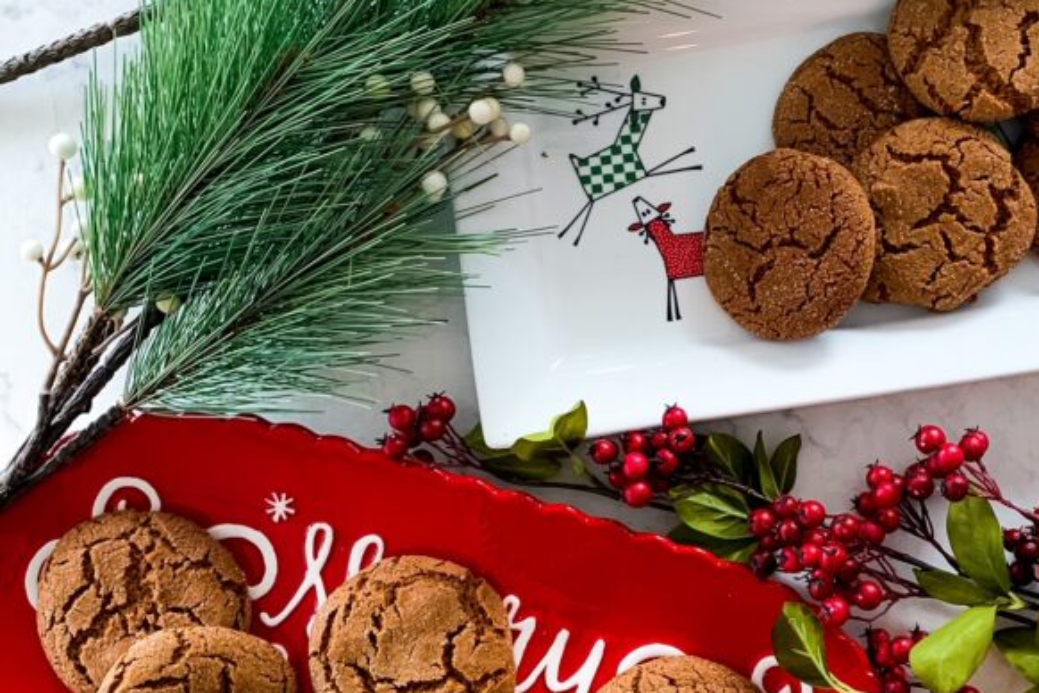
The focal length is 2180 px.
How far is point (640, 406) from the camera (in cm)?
71.0
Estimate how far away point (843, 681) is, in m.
0.702
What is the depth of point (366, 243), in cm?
65.1
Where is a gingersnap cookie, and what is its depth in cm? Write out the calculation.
Position in the image: (131, 588)
Edges: (40, 626), (231, 552)
Size in the image = sqrt((231 - 40)**2 + (626 - 552)**2) = 205 px
Actual size ~ 6.5 cm
Distance from the camera = focal length * actual size / size in the image = 2180 * 6.5 / 205 = 69.1 cm
